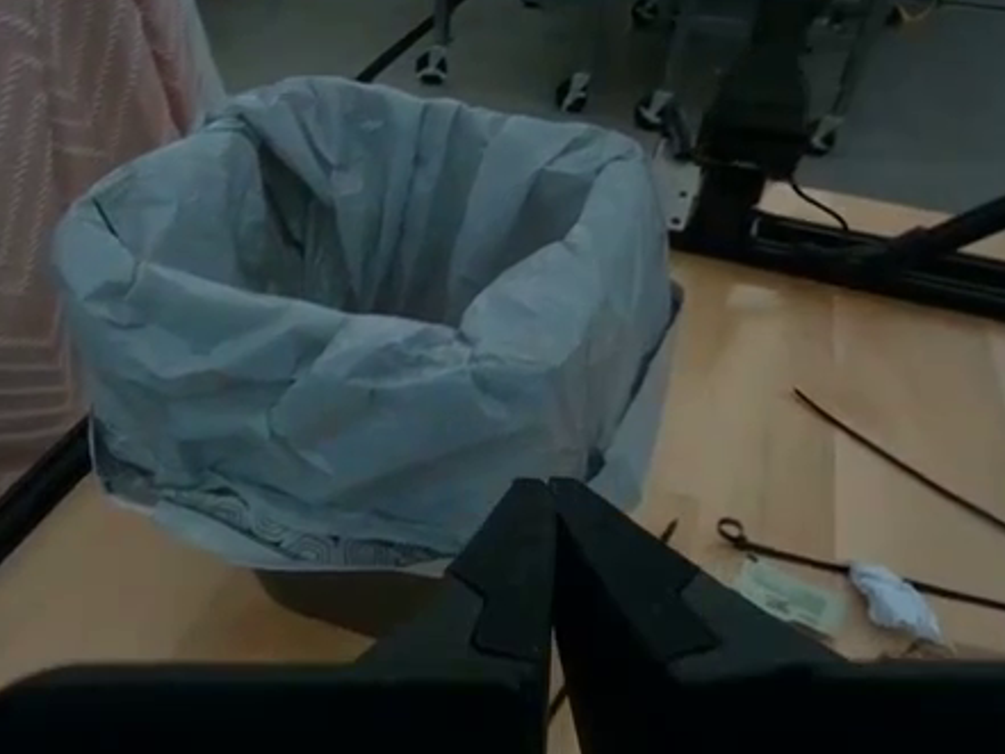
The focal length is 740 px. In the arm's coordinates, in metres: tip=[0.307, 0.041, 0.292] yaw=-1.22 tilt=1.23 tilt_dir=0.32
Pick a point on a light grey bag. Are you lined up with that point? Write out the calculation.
Light grey bag: pixel (361, 329)
Where the gripper would land if lowered straight down: below the image
Gap right in the image ≈ -0.045 m
Gap up in the image ≈ 0.105 m
Image right, in the arm's axes = (cos(yaw), sin(yaw)) = (cos(-1.22), sin(-1.22)) = (0.344, -0.939)
Image up, in the arm's axes = (-sin(yaw), cos(yaw)) = (0.939, 0.344)
Move = gap right × image right + gap up × image up = -0.045 × (0.344, -0.939) + 0.105 × (0.939, 0.344) = (0.083, 0.078) m
New position = tip + move = (0.307, 0.041) + (0.083, 0.078) = (0.390, 0.119) m
Length of the move = √(0.083² + 0.078²) = 0.114 m
Lined up (within 0.02 m)? 0.114 ≥ 0.02, so no
